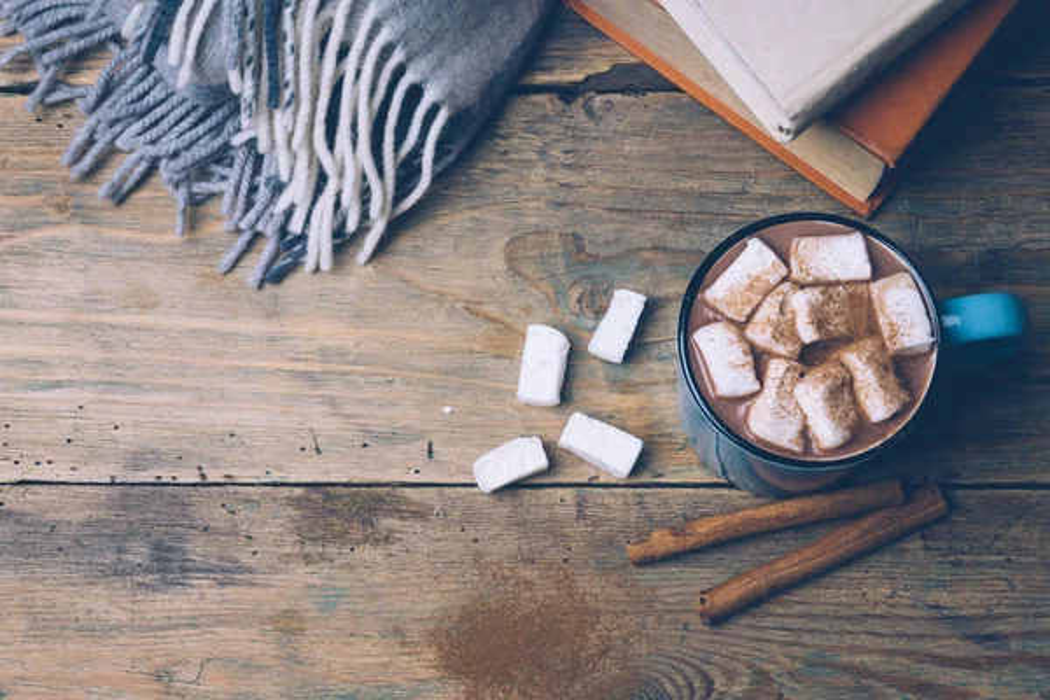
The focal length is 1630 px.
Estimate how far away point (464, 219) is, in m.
0.60
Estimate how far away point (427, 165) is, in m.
0.58
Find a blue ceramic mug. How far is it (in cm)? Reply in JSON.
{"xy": [797, 476], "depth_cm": 53.3}
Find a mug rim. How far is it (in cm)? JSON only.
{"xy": [697, 387], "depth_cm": 50.7}
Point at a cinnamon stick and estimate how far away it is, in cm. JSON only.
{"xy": [767, 518], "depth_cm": 56.8}
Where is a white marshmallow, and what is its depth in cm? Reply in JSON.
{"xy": [779, 406], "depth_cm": 49.8}
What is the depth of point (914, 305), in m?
0.50
